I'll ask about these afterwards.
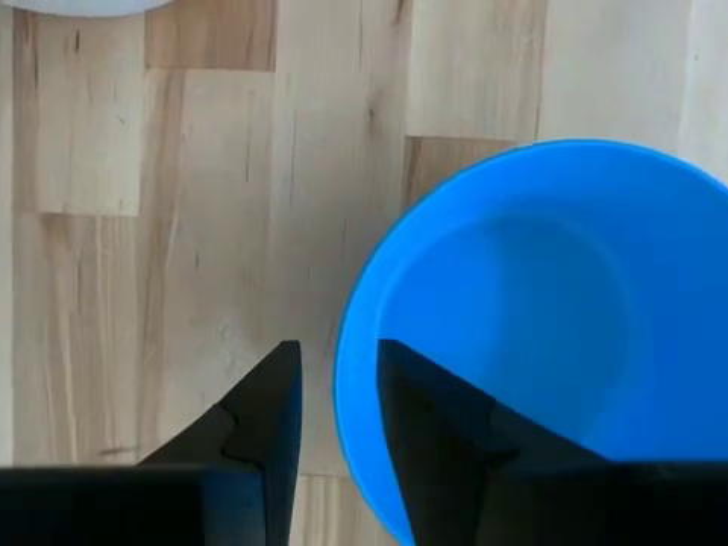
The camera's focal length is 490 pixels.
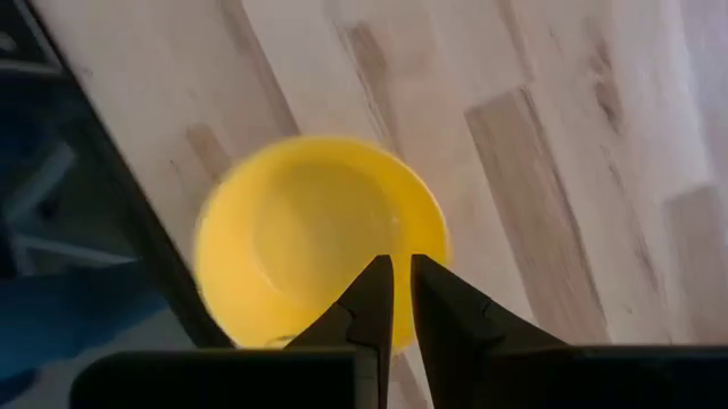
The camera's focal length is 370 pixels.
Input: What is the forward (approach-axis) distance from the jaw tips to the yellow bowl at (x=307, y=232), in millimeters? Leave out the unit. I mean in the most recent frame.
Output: 104
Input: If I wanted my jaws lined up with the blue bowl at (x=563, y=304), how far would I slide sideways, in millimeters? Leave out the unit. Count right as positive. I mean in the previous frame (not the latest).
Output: 83
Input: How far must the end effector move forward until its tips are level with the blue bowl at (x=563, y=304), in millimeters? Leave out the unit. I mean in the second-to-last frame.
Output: 59
